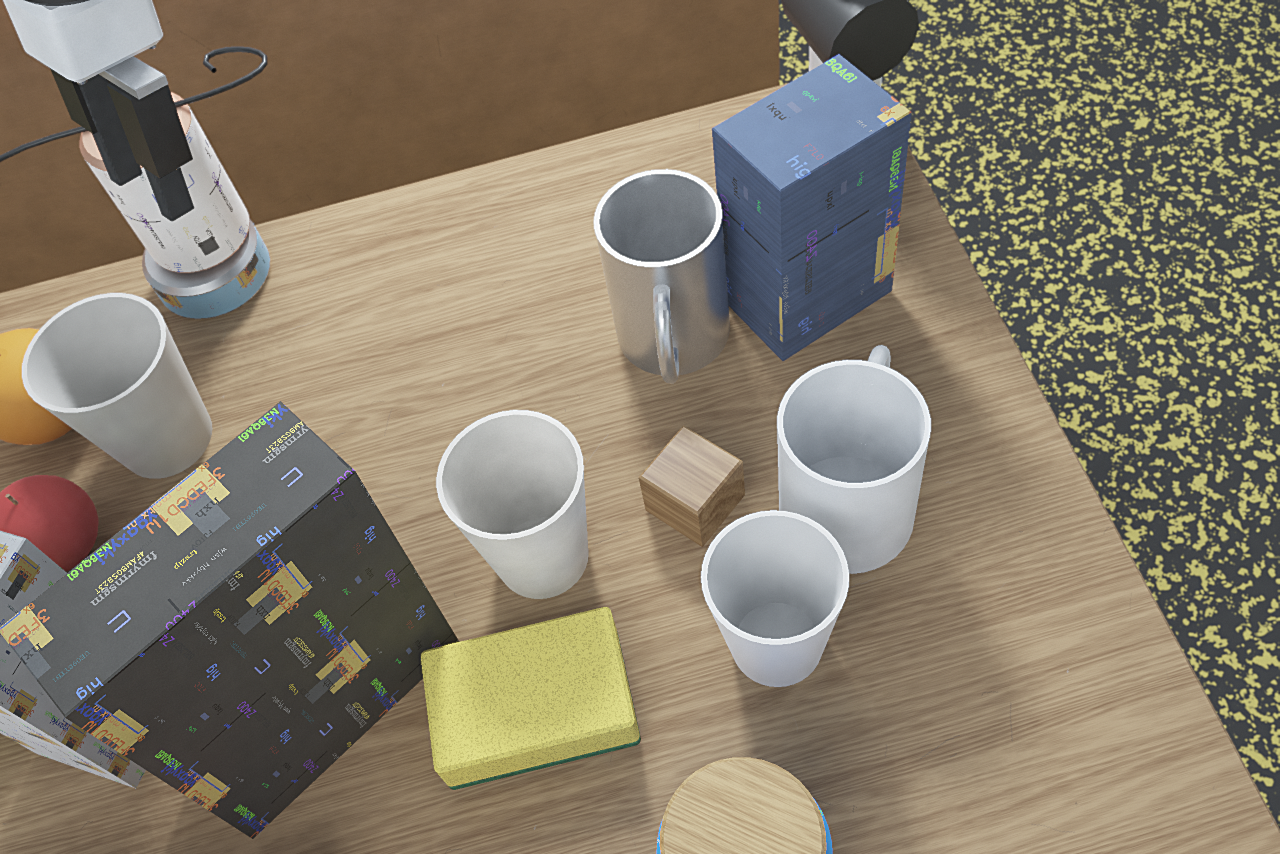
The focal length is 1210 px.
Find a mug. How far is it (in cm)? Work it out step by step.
Position in the image: (854, 445)
Edges: (852, 360), (857, 572)
Apparent size = √((857 − 852)² + (572 − 360)²) = 212 px
Actual size ≈ 12.8 cm
Distance from the camera = focal length × actual size / apparent size = 1210 × 12.8 / 212 = 73.1 cm
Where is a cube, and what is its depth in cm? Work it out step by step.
Position in the image: (692, 485)
Edges: (663, 521), (721, 449)
Apparent size = √((721 − 663)² + (521 − 449)²) = 92 px
Actual size ≈ 5.8 cm
Distance from the camera = focal length × actual size / apparent size = 1210 × 5.8 / 92 = 76.3 cm
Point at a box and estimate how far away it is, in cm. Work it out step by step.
Position in the image: (811, 203)
Edges: (722, 214), (901, 200)
Apparent size = √((901 − 722)² + (214 − 200)²) = 180 px
Actual size ≈ 11.1 cm
Distance from the camera = focal length × actual size / apparent size = 1210 × 11.1 / 180 = 74.6 cm
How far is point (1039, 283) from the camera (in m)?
1.742
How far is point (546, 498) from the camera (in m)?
0.746
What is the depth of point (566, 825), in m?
0.663
